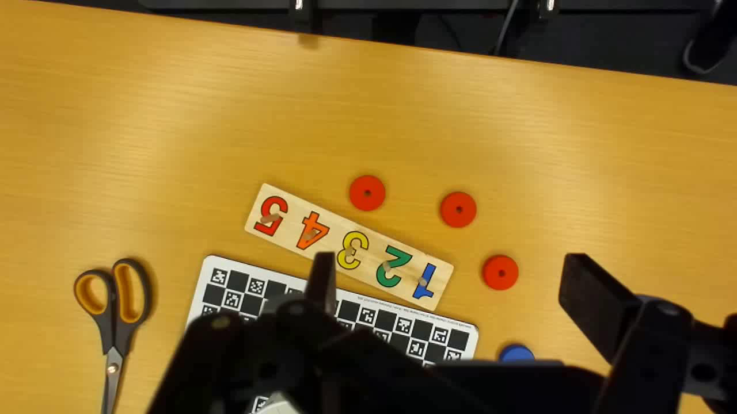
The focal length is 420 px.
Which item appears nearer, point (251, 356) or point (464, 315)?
point (251, 356)

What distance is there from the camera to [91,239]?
0.44 metres

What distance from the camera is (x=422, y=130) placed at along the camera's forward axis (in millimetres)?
439

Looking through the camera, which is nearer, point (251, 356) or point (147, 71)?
point (251, 356)

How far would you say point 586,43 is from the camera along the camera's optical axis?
450 mm

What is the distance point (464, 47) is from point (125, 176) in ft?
1.26

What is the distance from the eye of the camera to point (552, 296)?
45.3cm

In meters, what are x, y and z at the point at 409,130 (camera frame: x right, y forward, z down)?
(0.041, 0.439, -0.082)

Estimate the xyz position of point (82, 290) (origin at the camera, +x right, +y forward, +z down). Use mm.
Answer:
(-298, 438, 84)

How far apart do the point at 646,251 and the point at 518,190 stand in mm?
154

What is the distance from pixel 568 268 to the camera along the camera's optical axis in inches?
6.18

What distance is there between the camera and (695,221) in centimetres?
45.2

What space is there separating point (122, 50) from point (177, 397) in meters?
0.46

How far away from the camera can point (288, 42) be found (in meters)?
0.44

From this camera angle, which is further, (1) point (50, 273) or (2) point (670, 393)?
(1) point (50, 273)

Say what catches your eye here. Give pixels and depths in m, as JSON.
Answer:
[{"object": "peg strip", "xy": [369, 258], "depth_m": 0.439}]

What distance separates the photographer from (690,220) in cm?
45.2

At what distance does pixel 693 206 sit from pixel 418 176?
0.973 ft
